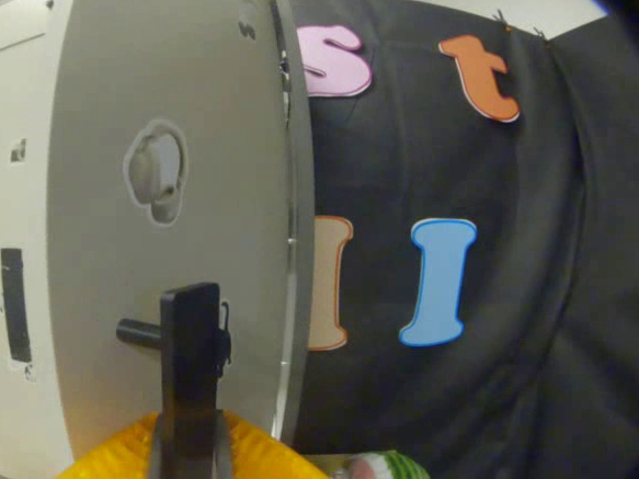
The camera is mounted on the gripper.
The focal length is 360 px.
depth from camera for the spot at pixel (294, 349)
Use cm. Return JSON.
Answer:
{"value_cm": 32.1}
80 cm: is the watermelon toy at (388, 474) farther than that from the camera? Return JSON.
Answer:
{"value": false}
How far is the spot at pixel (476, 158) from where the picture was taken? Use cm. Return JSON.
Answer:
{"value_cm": 72.3}
